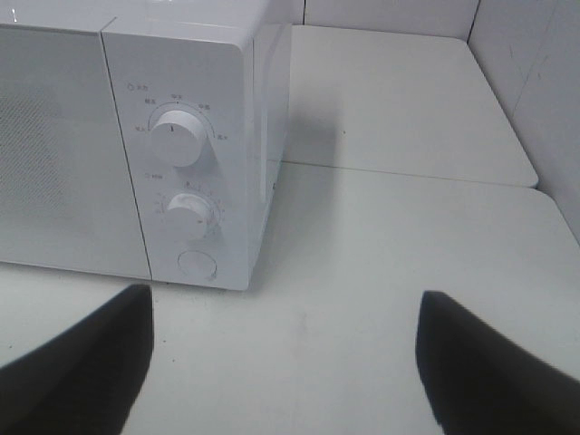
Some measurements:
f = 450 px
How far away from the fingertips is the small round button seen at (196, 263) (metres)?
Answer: 0.297 m
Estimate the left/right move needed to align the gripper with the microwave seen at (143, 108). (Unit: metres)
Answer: 0.097 m left
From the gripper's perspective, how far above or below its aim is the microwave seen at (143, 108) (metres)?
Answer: 0.021 m up
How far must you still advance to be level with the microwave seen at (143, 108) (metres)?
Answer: 0.216 m
